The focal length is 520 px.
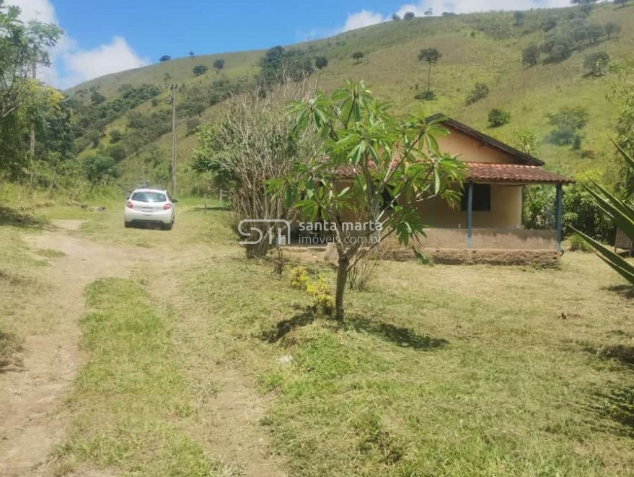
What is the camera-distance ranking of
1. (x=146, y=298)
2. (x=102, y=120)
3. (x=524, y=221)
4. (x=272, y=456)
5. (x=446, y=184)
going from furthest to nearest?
(x=102, y=120)
(x=524, y=221)
(x=146, y=298)
(x=446, y=184)
(x=272, y=456)

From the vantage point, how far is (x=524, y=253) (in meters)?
14.9

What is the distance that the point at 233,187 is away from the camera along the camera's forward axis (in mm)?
13837

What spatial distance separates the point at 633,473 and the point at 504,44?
73.1 metres

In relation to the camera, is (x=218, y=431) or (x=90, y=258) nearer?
(x=218, y=431)

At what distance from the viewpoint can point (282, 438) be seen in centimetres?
403

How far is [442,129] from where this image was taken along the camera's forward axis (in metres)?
5.80

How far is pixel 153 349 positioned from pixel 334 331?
2.04 meters

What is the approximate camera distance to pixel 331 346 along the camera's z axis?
5.62 m

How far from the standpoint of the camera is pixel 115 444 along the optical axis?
375 centimetres

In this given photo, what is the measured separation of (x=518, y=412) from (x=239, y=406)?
234 centimetres

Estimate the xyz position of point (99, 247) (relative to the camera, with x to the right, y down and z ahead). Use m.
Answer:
(-5.23, 0.21, 12.52)

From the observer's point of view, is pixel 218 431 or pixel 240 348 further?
pixel 240 348

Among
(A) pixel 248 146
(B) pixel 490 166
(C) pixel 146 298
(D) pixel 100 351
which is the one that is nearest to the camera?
(D) pixel 100 351

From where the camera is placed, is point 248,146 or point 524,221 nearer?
point 248,146

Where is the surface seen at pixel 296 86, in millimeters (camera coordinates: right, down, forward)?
(-492, -3550, 12233)

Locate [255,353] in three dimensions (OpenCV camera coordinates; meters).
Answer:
(-0.68, 1.28, 5.83)

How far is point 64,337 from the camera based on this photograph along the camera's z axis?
6.07m

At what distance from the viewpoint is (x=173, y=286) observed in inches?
350

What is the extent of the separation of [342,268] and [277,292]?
2011mm

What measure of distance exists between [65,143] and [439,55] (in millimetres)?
42827

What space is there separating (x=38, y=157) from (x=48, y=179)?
16.6 ft

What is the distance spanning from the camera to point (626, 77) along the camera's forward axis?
11.5 metres
